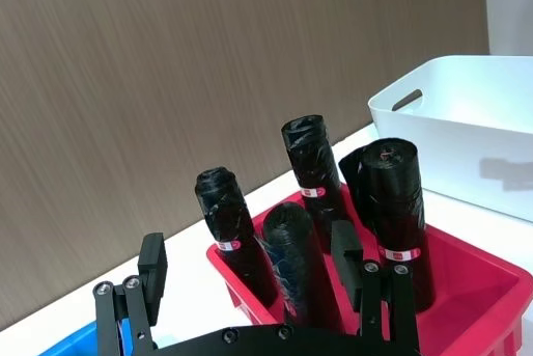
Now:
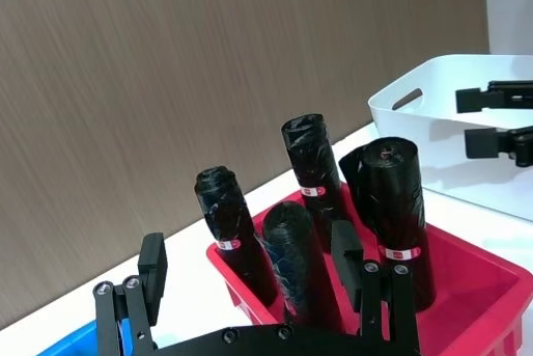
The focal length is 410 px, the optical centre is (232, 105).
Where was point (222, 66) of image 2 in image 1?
[222, 67]
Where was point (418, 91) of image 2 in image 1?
[418, 92]
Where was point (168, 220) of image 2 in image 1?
[168, 221]
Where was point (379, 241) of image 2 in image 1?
[378, 241]
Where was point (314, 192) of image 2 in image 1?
[314, 193]
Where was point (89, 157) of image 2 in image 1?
[89, 157]
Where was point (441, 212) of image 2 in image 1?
[441, 213]
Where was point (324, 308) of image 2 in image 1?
[324, 309]
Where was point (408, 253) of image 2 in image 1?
[407, 254]
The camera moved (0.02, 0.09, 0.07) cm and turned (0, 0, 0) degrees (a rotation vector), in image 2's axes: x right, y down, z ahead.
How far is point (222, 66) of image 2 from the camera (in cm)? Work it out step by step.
Match in image 1: (222, 67)
Lens distortion: small
With the camera's turn undone = (222, 67) rotated by (0, 0, 0) degrees = (222, 67)
Shift in y = 67 - 66 = 1 px, too small to triangulate
Depth by eye: about 59.8 cm
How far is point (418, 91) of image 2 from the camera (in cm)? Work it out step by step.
Match in image 1: (418, 92)
Lens distortion: small
With the camera's turn undone = (418, 92) rotated by (0, 0, 0) degrees = (418, 92)
Shift in y = 92 - 91 = 1 px, too small to triangulate
Depth by eye: about 67.1 cm
